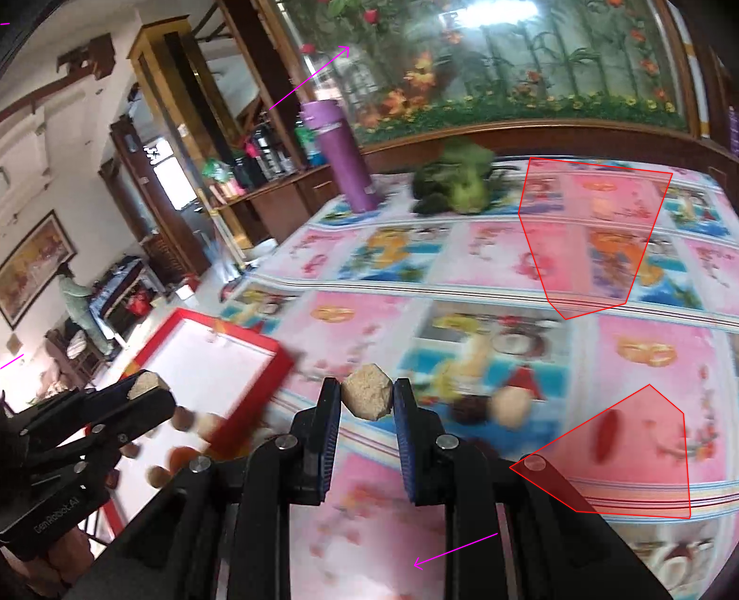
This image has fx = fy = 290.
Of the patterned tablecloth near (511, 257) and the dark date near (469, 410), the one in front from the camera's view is the dark date.
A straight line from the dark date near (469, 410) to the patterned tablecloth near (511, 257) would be 6.8 inches long.
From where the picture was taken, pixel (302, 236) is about 19.1 inches away.
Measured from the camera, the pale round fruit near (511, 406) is 5.6 inches away.
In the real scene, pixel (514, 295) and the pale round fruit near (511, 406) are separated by 4.4 inches, point to point.
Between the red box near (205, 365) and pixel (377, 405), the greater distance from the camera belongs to the red box near (205, 365).
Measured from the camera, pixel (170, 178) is 150.1 inches away.
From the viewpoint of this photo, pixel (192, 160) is 66.2 inches away.
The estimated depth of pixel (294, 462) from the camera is 2.8 inches.
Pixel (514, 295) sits 8.8 inches from the camera.
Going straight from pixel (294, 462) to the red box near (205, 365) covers 11.0 inches.
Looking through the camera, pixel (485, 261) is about 10.7 inches away.
